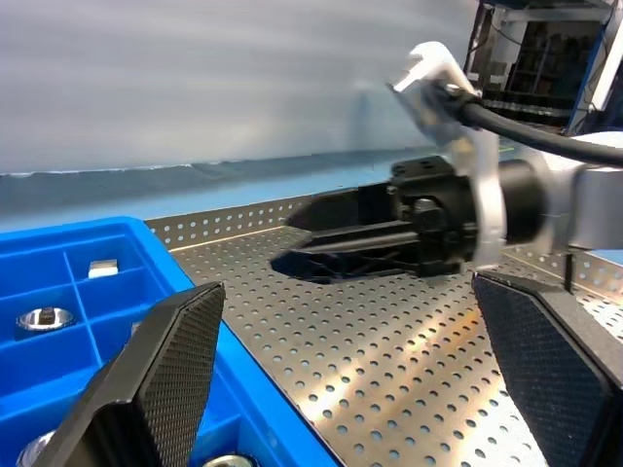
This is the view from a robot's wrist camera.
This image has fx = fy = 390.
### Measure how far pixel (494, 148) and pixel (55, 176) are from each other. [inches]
I'd say 23.4 in.

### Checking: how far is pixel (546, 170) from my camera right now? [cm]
It's 18.0 cm away.

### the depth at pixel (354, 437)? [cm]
26.3 cm or so.

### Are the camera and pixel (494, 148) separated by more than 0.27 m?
No.

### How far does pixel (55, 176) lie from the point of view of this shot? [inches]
Somewhere near 21.8 in.

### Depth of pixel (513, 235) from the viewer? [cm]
Somewhere near 18.8 cm.

